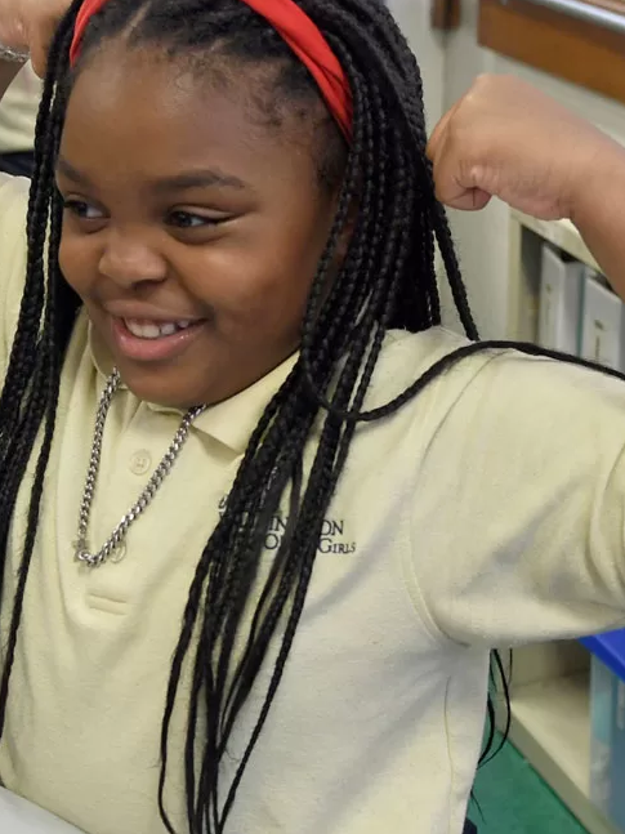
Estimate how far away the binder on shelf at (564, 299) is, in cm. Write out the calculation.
Opposite edges: (564, 252), (556, 350)
Real size ~ 11.8 cm
Apparent size = sqrt((564 - 556)**2 + (350 - 252)**2) = 98 px
Focal length ~ 1320 px
Distance = focal length * real size / apparent size = 1320 * 11.8 / 98 = 158.9 cm
